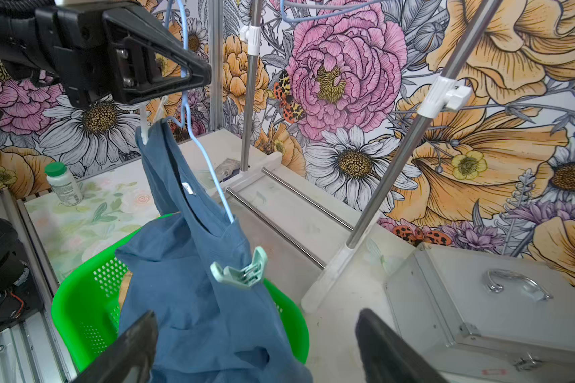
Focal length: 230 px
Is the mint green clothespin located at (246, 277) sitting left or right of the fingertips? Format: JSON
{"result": "left"}
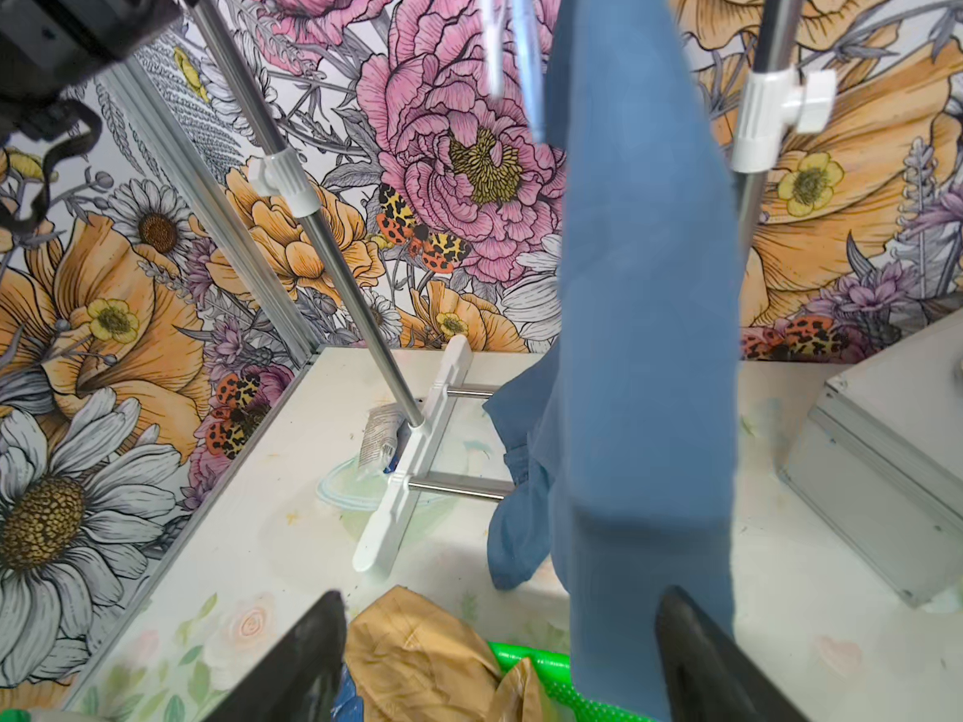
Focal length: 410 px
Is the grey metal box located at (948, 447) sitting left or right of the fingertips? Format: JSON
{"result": "right"}
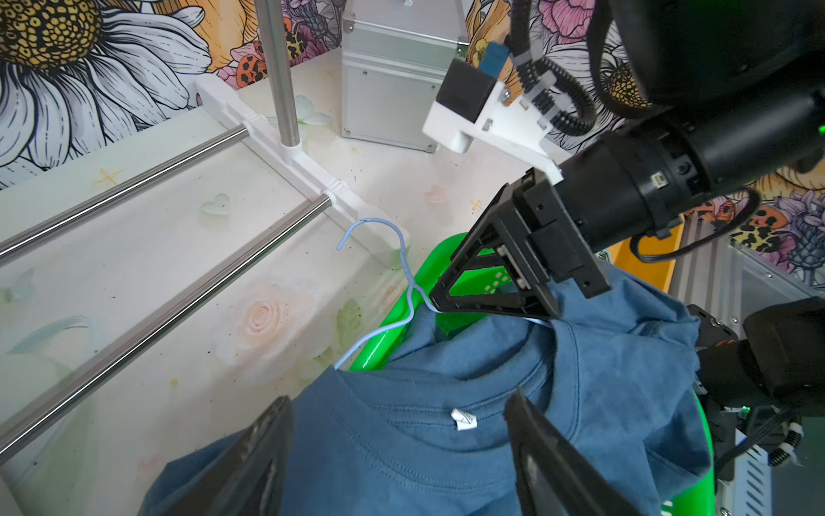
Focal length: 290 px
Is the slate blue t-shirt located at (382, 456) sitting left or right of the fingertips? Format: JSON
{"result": "left"}
